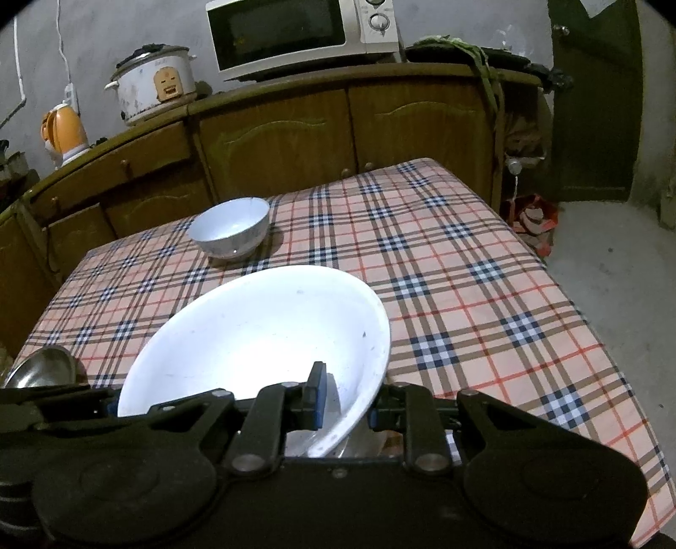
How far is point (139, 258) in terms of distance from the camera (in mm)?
532

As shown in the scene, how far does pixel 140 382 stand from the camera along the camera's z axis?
0.482ft

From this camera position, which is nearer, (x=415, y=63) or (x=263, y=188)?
(x=415, y=63)

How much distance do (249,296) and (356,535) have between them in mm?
172

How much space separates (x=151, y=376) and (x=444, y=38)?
0.856 m

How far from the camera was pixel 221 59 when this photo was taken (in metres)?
0.579

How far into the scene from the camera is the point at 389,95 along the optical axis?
1.934 ft

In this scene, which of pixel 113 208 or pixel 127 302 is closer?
pixel 127 302

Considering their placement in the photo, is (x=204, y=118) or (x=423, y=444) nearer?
(x=423, y=444)

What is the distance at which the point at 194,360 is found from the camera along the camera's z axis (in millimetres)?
180

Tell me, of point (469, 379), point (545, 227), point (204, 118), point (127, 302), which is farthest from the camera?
point (545, 227)

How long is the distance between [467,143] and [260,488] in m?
0.788

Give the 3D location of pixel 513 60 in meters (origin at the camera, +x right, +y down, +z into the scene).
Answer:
(0.427, -0.578, 0.519)

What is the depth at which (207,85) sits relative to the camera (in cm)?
90.9

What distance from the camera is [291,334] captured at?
191mm

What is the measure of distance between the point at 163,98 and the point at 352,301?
0.964 m

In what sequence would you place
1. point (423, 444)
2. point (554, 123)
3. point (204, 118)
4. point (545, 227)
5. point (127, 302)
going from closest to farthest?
point (423, 444) → point (127, 302) → point (204, 118) → point (545, 227) → point (554, 123)

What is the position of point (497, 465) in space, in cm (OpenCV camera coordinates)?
(3.1, 3.3, 5.0)

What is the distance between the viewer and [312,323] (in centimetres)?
18.3

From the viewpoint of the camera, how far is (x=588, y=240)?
1.086 m

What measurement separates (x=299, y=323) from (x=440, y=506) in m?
0.152

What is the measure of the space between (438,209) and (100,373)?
556 mm

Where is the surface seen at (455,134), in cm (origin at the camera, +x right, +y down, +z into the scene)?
(27.4, -37.9, 63.7)
